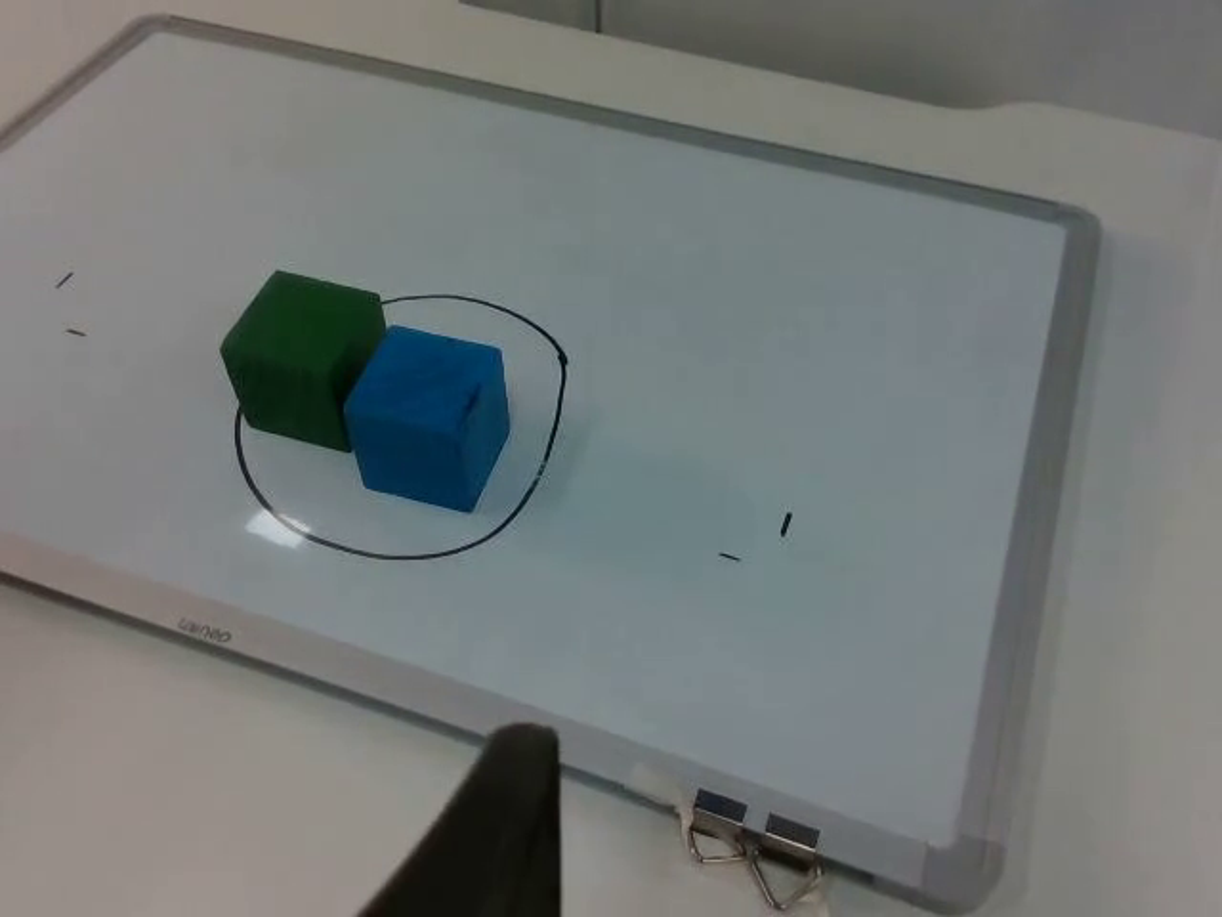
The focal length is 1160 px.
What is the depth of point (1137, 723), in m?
0.43
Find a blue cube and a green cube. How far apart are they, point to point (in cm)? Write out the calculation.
Blue cube: pixel (426, 409), depth ~ 45.2 cm
Green cube: pixel (298, 348), depth ~ 47.4 cm
Offset across the image ~ 6.1 cm
Depth offset = 47.4 - 45.2 = 2.2 cm
Distance = sqrt(offset across the image**2 + depth offset**2) = sqrt(6.1**2 + 2.2**2) = 6.5 cm
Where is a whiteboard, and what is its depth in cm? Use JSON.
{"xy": [766, 342], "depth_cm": 55.2}
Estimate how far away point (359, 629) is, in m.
0.45
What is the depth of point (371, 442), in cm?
46.5
